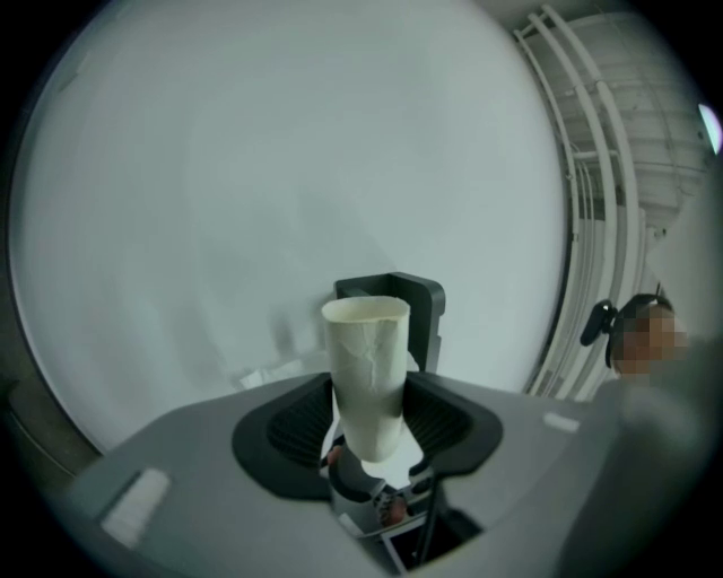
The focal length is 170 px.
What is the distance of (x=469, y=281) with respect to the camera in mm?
309

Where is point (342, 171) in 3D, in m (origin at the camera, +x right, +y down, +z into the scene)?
(-0.026, -0.144, 0.184)

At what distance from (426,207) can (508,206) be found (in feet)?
0.936

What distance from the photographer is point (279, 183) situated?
0.534 feet

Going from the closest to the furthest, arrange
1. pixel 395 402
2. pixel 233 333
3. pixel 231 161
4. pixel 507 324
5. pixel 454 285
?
pixel 395 402 < pixel 231 161 < pixel 233 333 < pixel 454 285 < pixel 507 324

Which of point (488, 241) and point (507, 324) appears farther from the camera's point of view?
point (507, 324)

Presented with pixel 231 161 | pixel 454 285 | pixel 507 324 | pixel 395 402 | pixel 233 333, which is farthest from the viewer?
pixel 507 324

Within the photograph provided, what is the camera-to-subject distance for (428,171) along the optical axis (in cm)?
22.3

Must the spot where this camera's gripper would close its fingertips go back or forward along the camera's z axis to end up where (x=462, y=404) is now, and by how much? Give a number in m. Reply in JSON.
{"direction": "back", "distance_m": 0.049}

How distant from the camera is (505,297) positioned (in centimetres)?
38.6

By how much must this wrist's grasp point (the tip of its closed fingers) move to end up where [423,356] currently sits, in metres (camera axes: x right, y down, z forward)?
(0.060, 0.026, 0.074)

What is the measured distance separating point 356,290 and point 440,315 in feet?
0.320

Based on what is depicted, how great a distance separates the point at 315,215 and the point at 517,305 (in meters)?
0.614

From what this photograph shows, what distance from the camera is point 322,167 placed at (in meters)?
0.175

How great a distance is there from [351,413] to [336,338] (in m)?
0.057

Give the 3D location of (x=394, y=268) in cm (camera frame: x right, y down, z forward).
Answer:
(4.4, -2.9, 24.0)

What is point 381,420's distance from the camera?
95 mm

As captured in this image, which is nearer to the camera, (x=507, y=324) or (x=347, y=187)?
(x=347, y=187)

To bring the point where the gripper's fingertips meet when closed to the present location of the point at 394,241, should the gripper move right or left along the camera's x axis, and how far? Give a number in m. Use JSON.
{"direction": "right", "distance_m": 0.035}

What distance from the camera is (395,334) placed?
0.272ft

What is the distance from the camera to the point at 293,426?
0.064 metres

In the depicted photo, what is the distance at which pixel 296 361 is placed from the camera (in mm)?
217

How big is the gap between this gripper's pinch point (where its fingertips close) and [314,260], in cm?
14.2

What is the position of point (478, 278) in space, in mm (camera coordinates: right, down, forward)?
(240, -21, 319)

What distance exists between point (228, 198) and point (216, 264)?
0.248 ft

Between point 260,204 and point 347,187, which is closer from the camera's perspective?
point 260,204

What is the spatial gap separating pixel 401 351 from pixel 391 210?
0.632 feet
